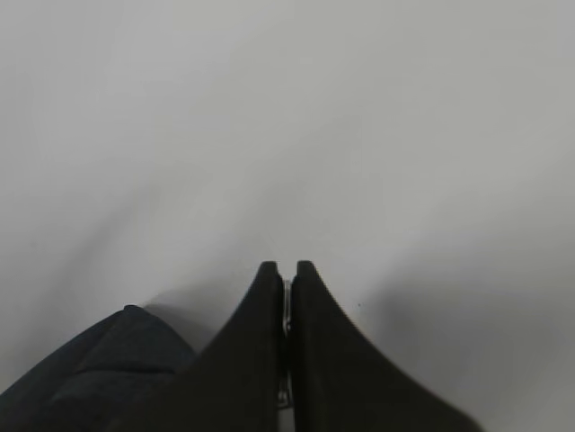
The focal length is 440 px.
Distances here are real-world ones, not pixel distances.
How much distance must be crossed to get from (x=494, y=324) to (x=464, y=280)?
0.02 meters

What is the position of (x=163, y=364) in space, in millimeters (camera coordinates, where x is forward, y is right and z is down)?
(212, -60, 78)

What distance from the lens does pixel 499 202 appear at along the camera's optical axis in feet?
0.68

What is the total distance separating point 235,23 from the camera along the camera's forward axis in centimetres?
27.1

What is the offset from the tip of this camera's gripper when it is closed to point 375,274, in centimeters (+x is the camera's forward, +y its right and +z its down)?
(9.2, 4.3, 1.1)

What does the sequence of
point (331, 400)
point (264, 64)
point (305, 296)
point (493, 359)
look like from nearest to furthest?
point (331, 400) < point (305, 296) < point (493, 359) < point (264, 64)

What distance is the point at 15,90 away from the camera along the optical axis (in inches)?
11.62

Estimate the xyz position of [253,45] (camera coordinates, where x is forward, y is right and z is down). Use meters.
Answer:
(0.263, -0.021, -0.091)

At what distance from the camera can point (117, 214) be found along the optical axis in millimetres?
253

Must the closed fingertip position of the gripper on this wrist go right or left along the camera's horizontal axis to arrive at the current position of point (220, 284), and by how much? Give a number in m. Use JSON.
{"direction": "left", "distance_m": 0.035}

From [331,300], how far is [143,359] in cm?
15.1

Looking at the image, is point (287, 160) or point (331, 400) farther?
point (287, 160)

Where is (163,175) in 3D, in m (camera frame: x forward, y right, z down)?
(0.253, -0.072, -0.013)

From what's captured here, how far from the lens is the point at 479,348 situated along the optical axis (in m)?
0.20

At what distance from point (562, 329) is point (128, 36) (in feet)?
0.95

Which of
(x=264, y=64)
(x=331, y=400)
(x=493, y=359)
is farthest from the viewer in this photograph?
(x=264, y=64)

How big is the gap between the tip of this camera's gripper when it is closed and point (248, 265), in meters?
0.11

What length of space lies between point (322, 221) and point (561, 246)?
10.7 cm

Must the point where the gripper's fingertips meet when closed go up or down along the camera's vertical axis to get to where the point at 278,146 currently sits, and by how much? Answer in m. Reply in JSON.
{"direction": "up", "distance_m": 0.055}

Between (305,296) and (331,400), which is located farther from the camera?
(305,296)

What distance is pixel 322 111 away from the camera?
24.1cm

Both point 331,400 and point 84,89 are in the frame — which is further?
point 84,89

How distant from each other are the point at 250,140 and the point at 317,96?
45 millimetres

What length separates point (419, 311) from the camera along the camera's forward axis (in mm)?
204

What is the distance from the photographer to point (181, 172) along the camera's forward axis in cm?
25.1

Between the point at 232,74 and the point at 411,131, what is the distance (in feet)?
0.36

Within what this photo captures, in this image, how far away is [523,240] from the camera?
7.93 inches
